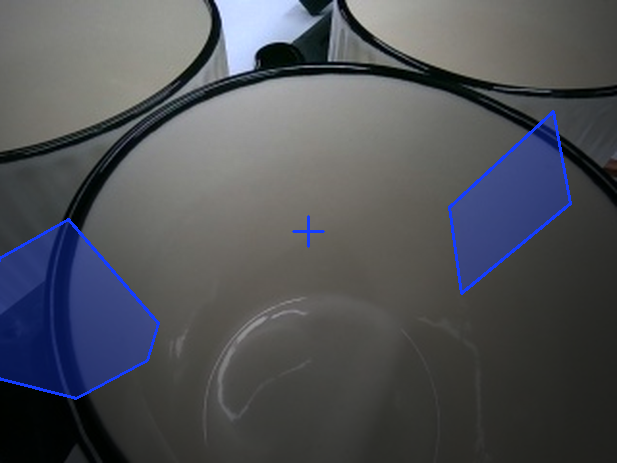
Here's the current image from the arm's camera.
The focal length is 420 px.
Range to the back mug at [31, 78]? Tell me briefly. It's 0.130 m away.
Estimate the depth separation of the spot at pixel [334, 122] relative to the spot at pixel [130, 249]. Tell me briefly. It's 0.024 m farther away.
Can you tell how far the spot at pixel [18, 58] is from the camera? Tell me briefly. That's 0.125 m.
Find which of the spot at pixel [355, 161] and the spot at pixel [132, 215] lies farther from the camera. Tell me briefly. That would be the spot at pixel [355, 161].
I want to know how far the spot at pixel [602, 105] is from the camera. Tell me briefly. Roughly 0.086 m.
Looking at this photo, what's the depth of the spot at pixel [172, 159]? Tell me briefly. The spot at pixel [172, 159] sits about 0.081 m away.
